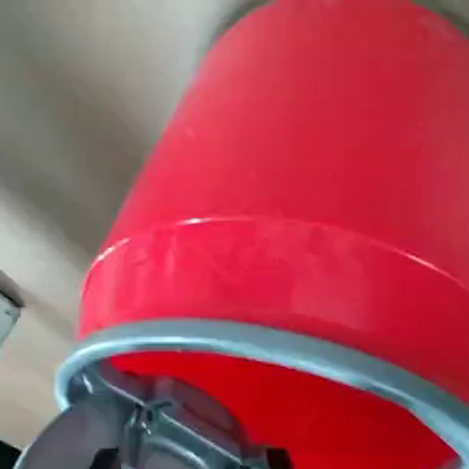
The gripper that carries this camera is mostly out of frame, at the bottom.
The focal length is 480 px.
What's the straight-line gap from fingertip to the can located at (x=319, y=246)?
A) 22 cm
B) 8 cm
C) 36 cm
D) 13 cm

B

